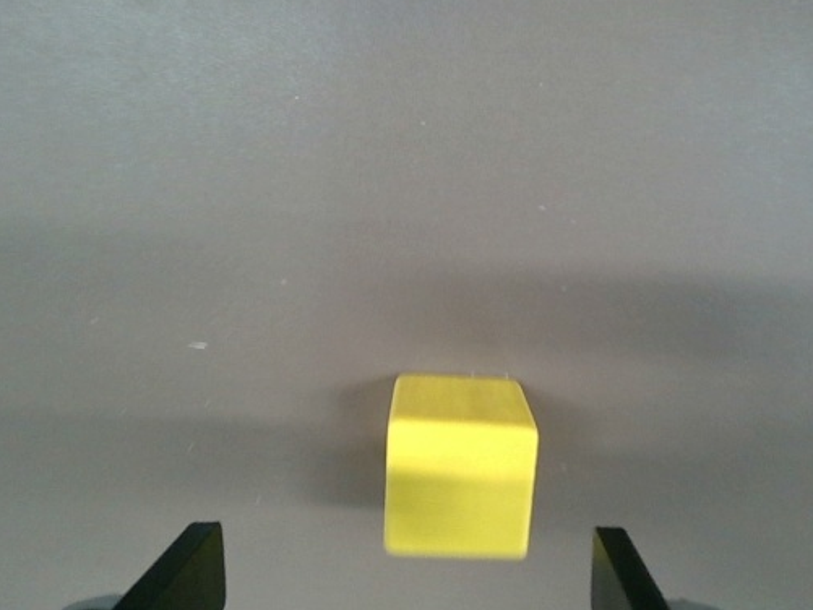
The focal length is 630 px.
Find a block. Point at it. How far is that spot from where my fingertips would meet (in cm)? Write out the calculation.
Where the fingertips would meet: pixel (413, 542), depth ≈ 16.4 cm
Block: pixel (463, 487), depth ≈ 20.7 cm
Forward = object depth - fingertip depth = 20.7 - 16.4 = 4.3 cm
Right of the fingertips ≈ 1.3 cm
Down from the fingertips ≈ -0.2 cm
Total distance = √(forward² + right² + down²) = √(4.3² + 1.3² + (-0.2)²) = 4.5 cm
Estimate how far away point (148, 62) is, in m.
0.22
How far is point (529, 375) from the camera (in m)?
0.25
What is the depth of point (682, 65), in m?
0.23
